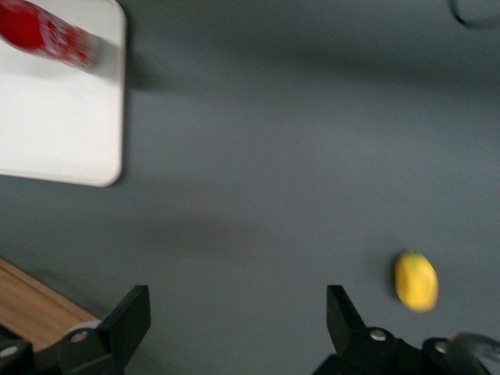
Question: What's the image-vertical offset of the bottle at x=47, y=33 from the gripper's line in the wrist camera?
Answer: up 19.6 centimeters

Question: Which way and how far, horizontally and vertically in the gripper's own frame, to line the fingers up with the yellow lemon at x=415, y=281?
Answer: right 24.0 centimeters and down 11.6 centimeters

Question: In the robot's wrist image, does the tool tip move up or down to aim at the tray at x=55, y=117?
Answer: up

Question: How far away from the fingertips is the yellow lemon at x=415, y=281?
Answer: about 37.4 centimeters

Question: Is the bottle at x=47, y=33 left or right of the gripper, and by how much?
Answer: left 21.3 centimeters

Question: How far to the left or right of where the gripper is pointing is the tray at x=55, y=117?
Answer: left 28.8 centimeters

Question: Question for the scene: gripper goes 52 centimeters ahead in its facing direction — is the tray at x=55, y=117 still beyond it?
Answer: no

